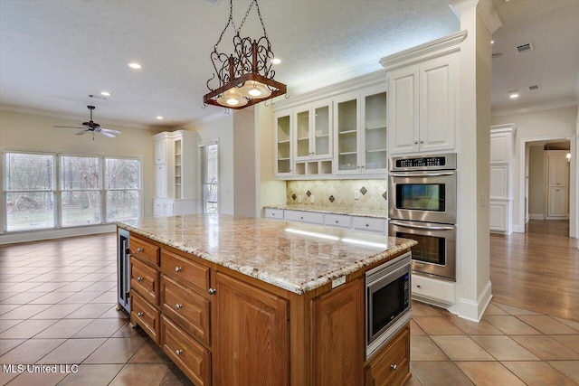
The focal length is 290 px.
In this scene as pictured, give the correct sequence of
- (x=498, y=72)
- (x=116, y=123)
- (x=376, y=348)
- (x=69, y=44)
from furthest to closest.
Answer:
(x=116, y=123)
(x=498, y=72)
(x=69, y=44)
(x=376, y=348)

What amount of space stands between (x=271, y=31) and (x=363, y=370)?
3.09m

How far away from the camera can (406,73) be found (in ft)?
9.55

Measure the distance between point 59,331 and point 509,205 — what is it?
788cm

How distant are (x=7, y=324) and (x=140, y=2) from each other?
3108 mm

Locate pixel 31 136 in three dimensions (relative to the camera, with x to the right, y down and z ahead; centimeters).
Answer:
(-550, -119, 609)

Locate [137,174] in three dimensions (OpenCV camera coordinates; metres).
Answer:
(-4.07, -0.51, 7.64)

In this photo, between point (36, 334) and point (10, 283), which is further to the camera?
point (10, 283)

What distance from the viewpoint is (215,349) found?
4.77 ft

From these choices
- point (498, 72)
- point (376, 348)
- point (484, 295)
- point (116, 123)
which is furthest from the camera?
point (116, 123)

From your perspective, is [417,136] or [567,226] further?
[567,226]

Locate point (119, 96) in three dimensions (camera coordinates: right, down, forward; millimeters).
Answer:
(-3073, -1754, 5180)

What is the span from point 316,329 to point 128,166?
7818mm

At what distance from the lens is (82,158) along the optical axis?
6793mm

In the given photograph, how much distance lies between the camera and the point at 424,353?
2100 millimetres

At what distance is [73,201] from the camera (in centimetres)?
667

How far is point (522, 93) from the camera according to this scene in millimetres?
5574

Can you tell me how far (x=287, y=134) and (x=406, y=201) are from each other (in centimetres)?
239

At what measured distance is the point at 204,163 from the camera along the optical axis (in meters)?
7.16

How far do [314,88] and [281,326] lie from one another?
4.13 m

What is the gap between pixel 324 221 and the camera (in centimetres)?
383

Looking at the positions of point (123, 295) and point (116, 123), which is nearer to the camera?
point (123, 295)

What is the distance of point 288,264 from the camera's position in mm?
1261
